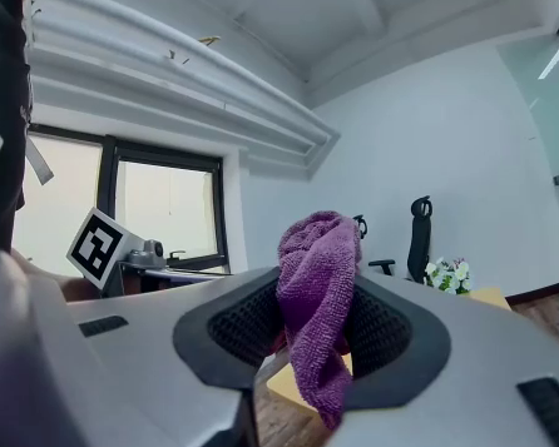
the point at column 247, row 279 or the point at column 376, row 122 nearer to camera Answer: The point at column 247, row 279
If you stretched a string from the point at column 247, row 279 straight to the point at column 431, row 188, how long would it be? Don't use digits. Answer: Six feet
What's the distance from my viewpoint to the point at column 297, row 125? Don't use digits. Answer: Five feet
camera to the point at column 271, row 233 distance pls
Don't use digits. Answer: Six feet
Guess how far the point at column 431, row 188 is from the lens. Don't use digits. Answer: Four feet
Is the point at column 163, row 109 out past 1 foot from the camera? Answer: Yes
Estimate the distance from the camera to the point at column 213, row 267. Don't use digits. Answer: Five feet
